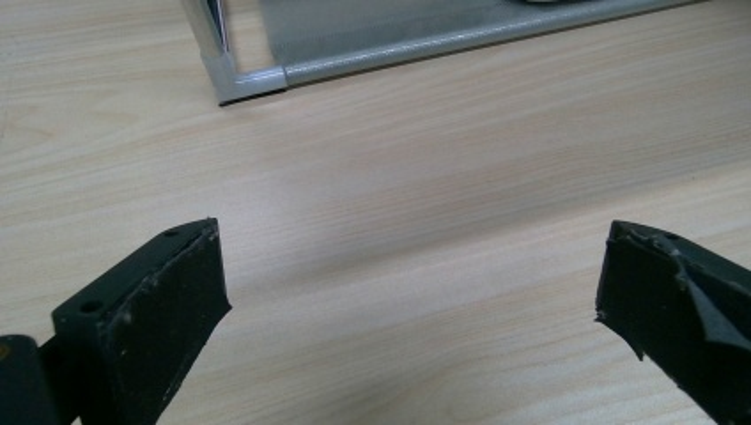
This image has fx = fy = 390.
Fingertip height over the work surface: 4.9 centimetres
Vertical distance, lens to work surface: 15.4 centimetres
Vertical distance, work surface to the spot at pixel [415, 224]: 0.0 centimetres
